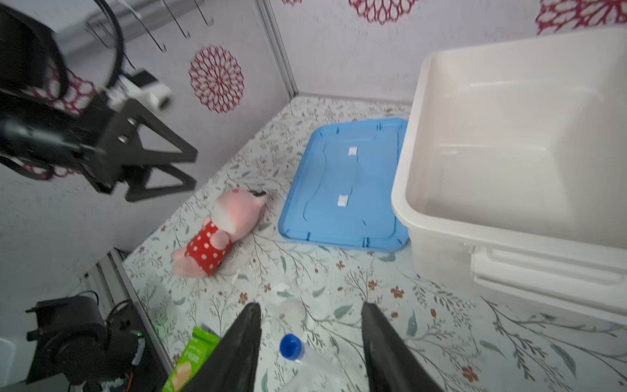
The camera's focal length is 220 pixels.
Input: Would shifting the gripper slightly leftward, as seen by the camera, bring it nearer to the green packet @ (203, 342)? Return JSON.
Output: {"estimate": "yes"}
Input: If the true camera distance of the green packet @ (203, 342) were mistakenly recorded as the distance of the blue cap @ (290, 347), would the recorded value for the blue cap @ (290, 347) be too high or too low? Return JSON.
Output: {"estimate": "too high"}
Input: In a depth map where nearer surfaces are rendered brighter, which of the blue cap @ (290, 347) or the green packet @ (203, 342) would appear brighter? Return JSON.
Output: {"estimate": "the blue cap"}
